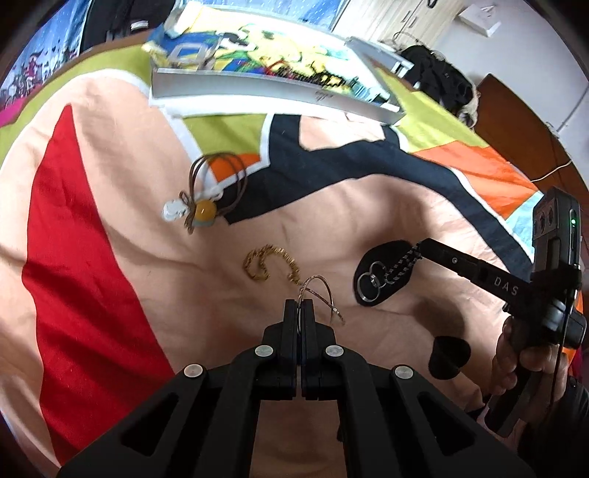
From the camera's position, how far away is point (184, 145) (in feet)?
0.56

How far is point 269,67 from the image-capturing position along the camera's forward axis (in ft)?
0.72

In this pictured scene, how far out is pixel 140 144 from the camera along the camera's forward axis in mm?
149

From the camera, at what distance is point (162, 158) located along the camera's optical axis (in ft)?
0.53

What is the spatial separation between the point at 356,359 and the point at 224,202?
16.6 cm

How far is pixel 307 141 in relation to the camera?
0.22 meters

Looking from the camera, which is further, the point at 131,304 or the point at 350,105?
the point at 350,105

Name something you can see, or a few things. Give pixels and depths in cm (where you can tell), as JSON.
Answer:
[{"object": "gold chain", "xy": [263, 252]}, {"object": "colourful bedspread", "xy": [92, 221]}, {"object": "silver-rimmed tray", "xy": [276, 90], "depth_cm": 19.3}, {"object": "amber bead", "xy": [206, 212], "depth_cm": 16.2}]

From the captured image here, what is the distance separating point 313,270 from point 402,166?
20.9 centimetres

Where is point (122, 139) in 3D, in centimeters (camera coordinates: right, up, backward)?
(-15.5, 9.7, -14.0)

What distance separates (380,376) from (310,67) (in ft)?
1.22

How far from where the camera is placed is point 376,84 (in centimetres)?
30.5

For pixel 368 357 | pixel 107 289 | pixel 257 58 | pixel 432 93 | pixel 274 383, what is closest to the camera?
pixel 274 383

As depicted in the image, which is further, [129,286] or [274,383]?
[129,286]

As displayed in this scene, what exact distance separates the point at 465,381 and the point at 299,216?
0.26 meters

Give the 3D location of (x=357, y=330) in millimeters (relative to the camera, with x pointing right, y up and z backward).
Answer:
(52, -69, -176)

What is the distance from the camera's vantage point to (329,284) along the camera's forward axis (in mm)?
207

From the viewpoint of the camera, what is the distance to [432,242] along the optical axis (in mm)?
181
